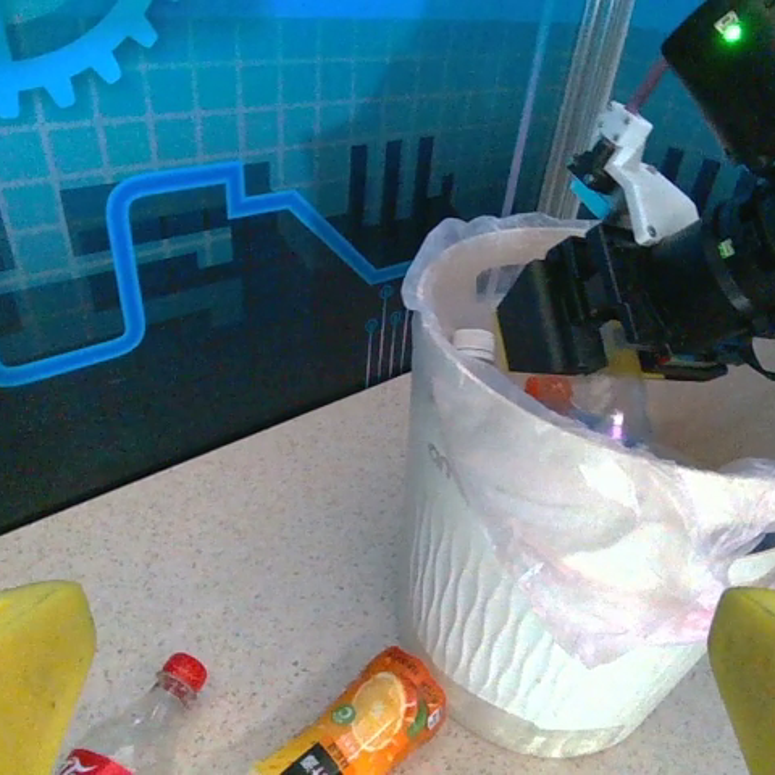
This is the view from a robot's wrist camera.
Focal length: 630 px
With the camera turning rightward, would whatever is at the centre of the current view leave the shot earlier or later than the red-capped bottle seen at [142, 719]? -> later
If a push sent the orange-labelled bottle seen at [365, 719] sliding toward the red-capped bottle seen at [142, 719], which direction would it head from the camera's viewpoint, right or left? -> left
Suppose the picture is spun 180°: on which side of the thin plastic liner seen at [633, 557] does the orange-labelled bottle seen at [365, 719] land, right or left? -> right
